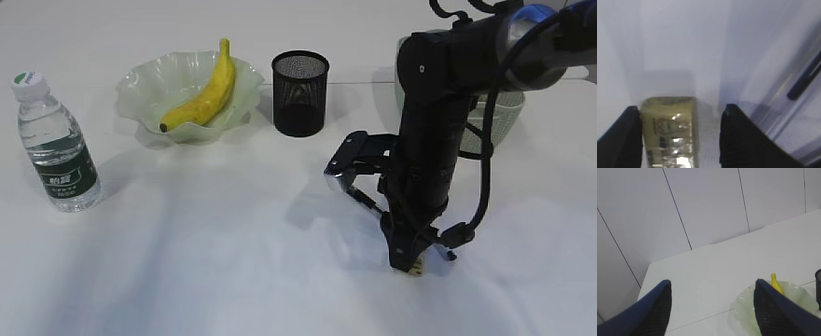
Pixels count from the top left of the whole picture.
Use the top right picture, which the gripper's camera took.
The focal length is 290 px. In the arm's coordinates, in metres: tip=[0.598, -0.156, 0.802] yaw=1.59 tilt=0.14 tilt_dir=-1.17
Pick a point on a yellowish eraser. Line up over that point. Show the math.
Yellowish eraser: at (669, 136)
Where the gripper would land: (678, 113)
Gap right in the picture ≈ -0.003 m
Gap up in the picture ≈ -0.007 m
Picture right, in the arm's axes = (cos(yaw), sin(yaw)) = (cos(1.59), sin(1.59)) = (-0.019, 1.000)
Picture up, in the arm's axes = (-sin(yaw), cos(yaw)) = (-1.000, -0.019)
Move = gap right × picture right + gap up × picture up = -0.003 × (-0.019, 1.000) + (-0.007) × (-1.000, -0.019) = (0.007, -0.003) m
Goal = tip + move = (0.598, -0.156) + (0.007, -0.003) = (0.605, -0.159) m
Length of the move = √(0.007² + (-0.003)²) = 0.008 m
Already lined up (within 0.02 m)? 0.008 < 0.02, so yes
